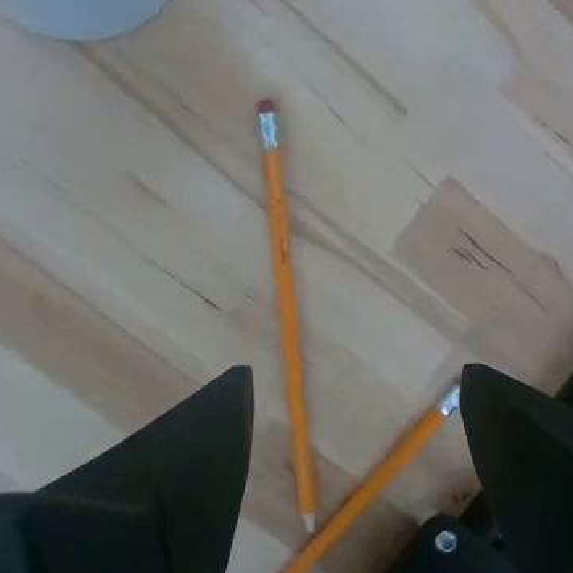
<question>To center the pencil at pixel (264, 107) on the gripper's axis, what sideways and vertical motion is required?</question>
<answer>left by 3 centimetres, up by 5 centimetres</answer>
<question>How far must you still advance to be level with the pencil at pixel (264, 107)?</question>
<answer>14 centimetres</answer>
